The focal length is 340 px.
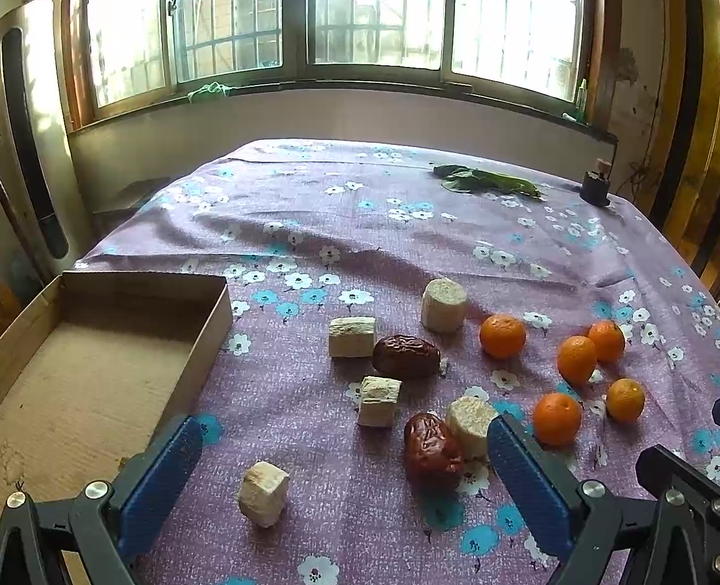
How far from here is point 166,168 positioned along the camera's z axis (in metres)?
1.396

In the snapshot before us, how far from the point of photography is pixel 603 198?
52.6 cm

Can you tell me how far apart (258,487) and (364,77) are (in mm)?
1471

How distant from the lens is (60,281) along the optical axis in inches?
9.38

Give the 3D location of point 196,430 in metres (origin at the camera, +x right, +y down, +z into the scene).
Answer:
(-0.057, 0.048, 0.101)

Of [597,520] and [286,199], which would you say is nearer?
[597,520]

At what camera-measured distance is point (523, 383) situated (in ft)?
0.713

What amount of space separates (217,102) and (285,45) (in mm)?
386

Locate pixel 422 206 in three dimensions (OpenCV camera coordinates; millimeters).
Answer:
(83, -115, 436)

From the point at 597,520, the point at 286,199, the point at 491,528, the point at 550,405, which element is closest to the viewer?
the point at 597,520

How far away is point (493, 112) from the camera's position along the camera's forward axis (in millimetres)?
1101

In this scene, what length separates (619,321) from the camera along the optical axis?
0.878 feet

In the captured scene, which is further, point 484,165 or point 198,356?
point 484,165

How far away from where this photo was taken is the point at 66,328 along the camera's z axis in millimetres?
230

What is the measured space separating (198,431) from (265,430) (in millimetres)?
87

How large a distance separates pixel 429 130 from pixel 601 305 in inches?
43.56

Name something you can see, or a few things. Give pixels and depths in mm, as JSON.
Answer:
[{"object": "empty cardboard box", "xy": [72, 381], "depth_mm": 185}]

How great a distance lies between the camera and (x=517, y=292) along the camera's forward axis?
297 millimetres
